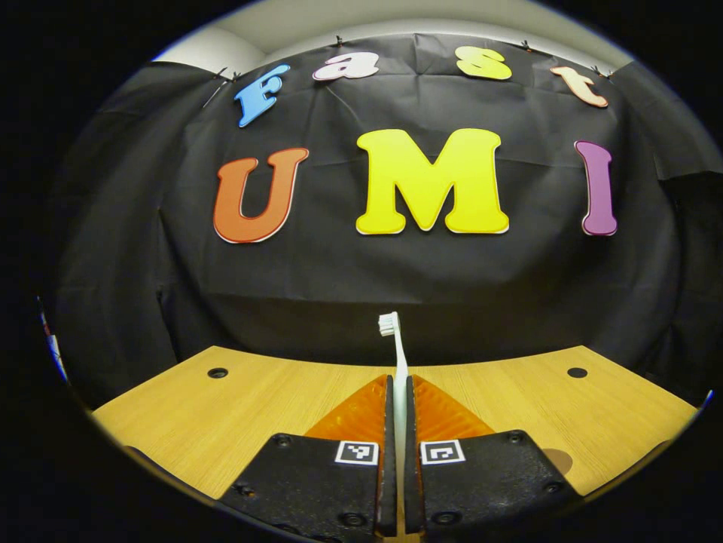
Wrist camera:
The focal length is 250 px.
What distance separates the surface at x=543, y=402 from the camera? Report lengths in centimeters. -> 27.5 cm
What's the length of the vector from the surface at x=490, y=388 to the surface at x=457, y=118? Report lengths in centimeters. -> 70.8 cm
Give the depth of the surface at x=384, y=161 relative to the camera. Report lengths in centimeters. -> 49.5 cm
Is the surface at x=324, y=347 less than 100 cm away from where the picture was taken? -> yes
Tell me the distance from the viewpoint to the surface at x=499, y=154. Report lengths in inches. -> 17.3 in
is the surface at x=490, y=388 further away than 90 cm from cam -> no
